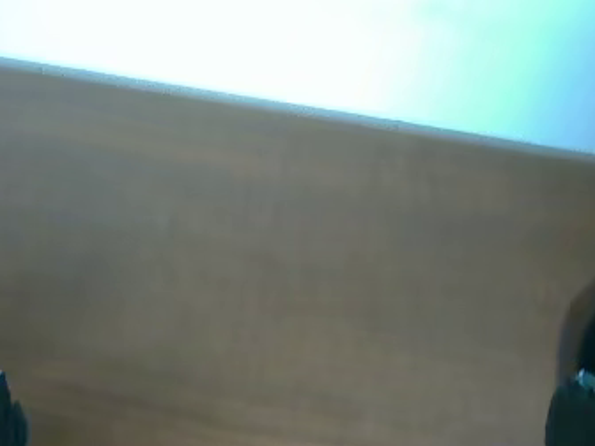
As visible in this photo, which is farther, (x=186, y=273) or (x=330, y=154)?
(x=330, y=154)

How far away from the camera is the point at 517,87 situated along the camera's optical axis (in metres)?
0.625

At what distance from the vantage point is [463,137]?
25.86 inches

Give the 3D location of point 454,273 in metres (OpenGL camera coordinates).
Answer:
(0.124, -0.040, -0.462)

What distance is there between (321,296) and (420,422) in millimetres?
111

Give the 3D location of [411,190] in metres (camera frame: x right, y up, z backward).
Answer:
(0.109, 0.032, -0.551)

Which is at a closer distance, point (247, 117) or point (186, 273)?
point (186, 273)

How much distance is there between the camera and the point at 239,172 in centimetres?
52.7

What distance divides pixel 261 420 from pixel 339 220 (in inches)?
8.08

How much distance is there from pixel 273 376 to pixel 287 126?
322mm

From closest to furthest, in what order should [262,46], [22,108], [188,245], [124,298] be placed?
[124,298] < [188,245] < [22,108] < [262,46]

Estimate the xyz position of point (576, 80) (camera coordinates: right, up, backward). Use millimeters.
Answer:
(301, 154, -617)

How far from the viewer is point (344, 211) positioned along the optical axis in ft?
1.655

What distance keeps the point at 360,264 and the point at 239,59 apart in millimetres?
293

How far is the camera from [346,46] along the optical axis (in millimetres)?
606

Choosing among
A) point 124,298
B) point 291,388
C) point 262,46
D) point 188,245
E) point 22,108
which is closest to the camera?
point 291,388

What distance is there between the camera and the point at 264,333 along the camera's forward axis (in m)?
0.383

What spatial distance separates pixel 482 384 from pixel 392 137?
32.0 cm

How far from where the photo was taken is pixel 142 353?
355 millimetres

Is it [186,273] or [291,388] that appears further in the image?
[186,273]

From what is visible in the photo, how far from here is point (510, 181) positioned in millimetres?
593

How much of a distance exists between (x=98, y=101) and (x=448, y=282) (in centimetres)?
39.4

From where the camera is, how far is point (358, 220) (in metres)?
0.498
